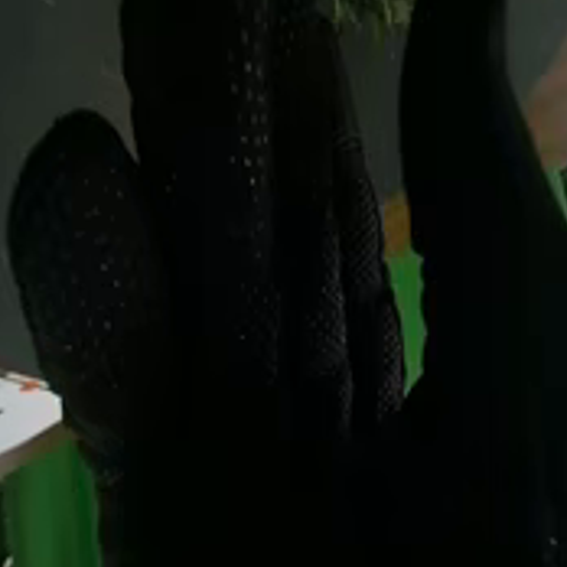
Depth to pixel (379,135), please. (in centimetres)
Looks like 24.7 centimetres.

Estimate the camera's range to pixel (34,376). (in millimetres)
About 289 millimetres from the camera.

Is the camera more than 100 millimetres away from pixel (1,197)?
Yes.

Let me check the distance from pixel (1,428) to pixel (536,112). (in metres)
roughly 0.505 metres

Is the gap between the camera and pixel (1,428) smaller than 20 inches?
Yes.

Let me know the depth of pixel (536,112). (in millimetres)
I'd estimate 315 millimetres.

